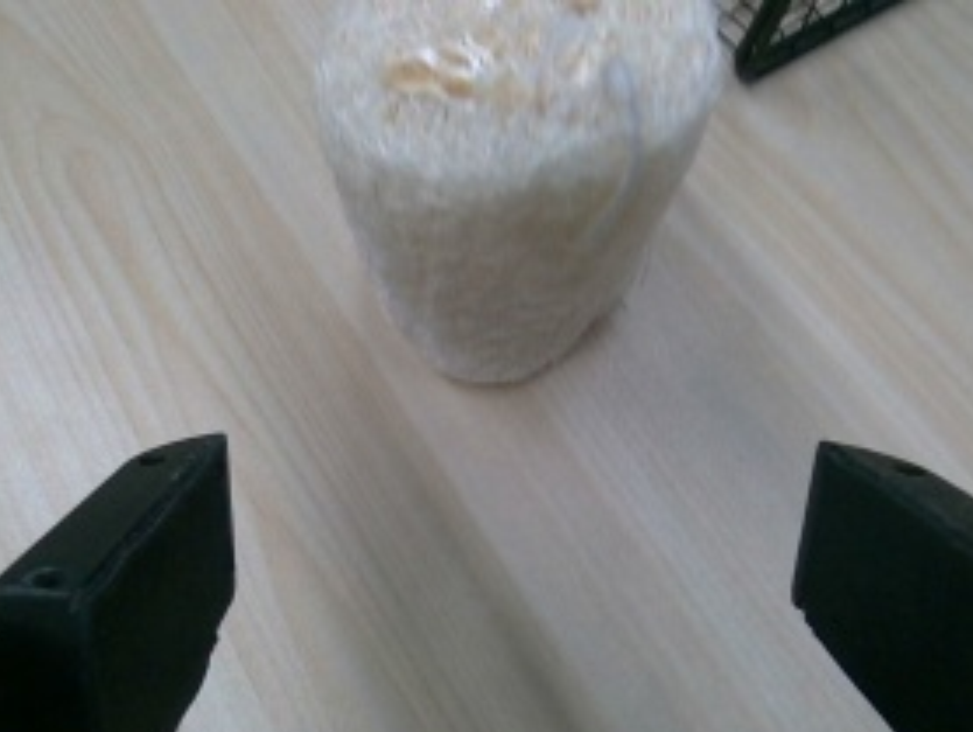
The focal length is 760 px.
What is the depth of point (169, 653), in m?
0.079
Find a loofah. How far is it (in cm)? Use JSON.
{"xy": [516, 110], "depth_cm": 10.1}
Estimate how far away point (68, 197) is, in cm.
18.9
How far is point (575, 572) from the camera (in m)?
0.167
